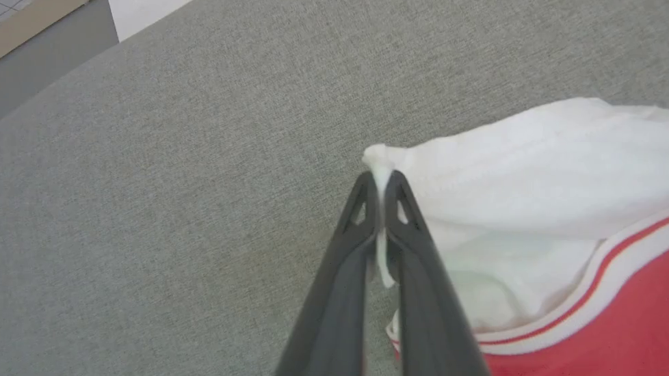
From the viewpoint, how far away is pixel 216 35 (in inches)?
7.75

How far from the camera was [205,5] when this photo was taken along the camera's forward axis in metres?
0.204

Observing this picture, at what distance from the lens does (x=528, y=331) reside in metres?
0.131

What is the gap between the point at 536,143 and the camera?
123 millimetres

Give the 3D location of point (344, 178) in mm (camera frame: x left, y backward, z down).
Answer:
(-5, -167, -5)

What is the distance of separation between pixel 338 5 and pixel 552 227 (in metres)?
0.152

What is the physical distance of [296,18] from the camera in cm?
18.2

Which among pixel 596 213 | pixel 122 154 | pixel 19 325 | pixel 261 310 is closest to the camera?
pixel 596 213

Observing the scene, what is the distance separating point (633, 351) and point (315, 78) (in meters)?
0.193

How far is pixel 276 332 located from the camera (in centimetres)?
17.6

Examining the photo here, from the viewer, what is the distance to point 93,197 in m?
0.213

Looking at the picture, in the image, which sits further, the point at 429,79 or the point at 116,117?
the point at 116,117

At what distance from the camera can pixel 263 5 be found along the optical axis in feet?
0.622

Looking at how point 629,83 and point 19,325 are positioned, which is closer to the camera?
point 629,83

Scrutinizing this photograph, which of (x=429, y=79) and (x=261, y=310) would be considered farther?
(x=261, y=310)

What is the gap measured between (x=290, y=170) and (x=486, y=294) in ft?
0.357

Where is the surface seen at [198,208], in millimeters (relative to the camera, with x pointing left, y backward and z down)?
(74, -190, 10)

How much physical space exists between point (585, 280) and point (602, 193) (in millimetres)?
37

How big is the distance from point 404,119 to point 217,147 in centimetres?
10.3

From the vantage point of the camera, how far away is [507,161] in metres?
0.123

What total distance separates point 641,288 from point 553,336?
1.83 inches

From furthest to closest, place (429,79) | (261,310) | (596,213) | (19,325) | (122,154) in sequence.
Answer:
(19,325) → (122,154) → (261,310) → (429,79) → (596,213)

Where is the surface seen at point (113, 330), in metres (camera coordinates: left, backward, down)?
(0.126, -0.206, 0.081)
